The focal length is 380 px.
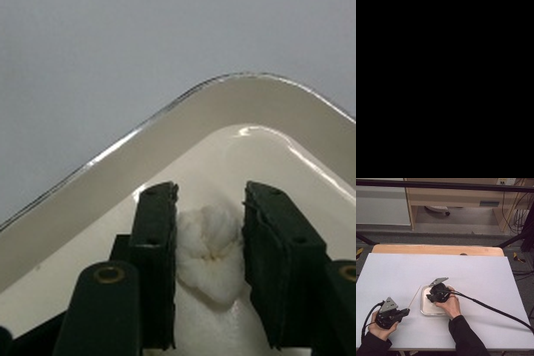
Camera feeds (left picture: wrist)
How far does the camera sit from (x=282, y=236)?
7.2 centimetres

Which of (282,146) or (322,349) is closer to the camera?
(322,349)

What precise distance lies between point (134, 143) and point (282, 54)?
2.99 inches

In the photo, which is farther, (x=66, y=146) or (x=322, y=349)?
(x=66, y=146)

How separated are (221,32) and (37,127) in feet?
0.28

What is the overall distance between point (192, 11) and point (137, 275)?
0.447 feet

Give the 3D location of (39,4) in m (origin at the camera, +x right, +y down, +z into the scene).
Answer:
(-0.064, -0.080, 0.175)

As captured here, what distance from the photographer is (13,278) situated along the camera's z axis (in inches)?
4.39

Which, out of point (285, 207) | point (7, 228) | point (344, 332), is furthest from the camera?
point (7, 228)

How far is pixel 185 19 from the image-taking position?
0.17 m

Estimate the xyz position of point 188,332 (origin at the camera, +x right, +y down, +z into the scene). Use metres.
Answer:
(0.003, 0.043, 0.103)

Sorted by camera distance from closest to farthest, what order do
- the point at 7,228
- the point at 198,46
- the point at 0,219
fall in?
the point at 7,228 < the point at 0,219 < the point at 198,46

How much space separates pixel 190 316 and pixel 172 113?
61mm

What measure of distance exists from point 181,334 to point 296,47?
0.386 ft

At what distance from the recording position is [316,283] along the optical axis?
0.225ft

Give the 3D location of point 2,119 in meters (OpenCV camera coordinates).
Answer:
(-0.067, -0.023, 0.145)

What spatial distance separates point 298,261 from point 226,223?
27mm

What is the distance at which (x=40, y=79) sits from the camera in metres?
0.15

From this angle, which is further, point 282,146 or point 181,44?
point 181,44

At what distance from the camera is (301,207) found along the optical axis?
0.12 meters

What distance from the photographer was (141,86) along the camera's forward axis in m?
0.15

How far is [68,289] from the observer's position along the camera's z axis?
0.11 m

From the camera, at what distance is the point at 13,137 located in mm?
140
